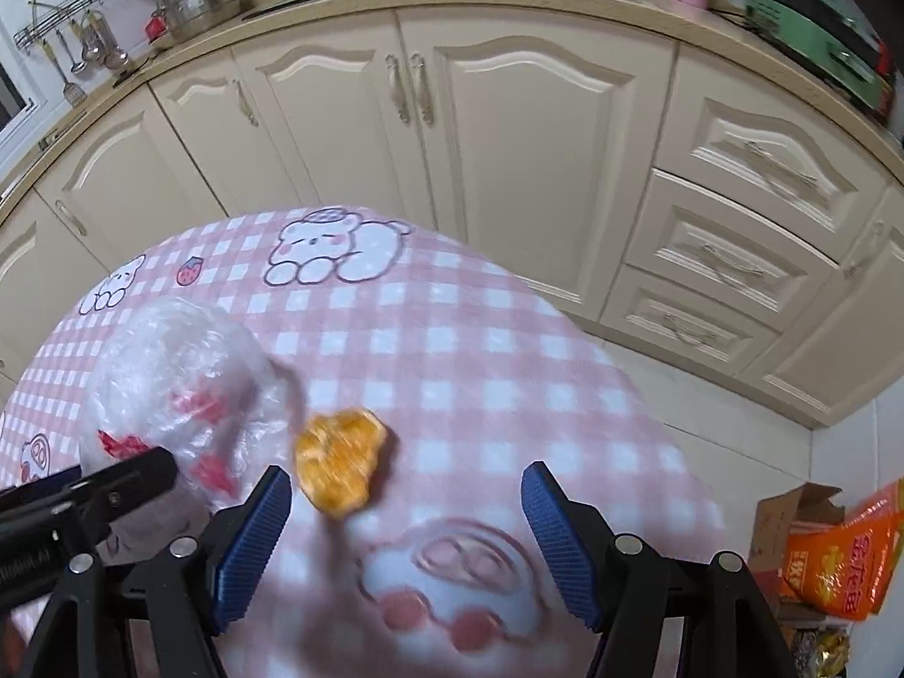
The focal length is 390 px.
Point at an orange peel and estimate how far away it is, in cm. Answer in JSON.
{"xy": [342, 462], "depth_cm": 13.6}
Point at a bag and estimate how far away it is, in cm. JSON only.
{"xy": [179, 384], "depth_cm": 12.9}
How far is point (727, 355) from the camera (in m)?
0.66
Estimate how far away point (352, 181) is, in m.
0.81
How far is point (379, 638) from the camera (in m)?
0.11
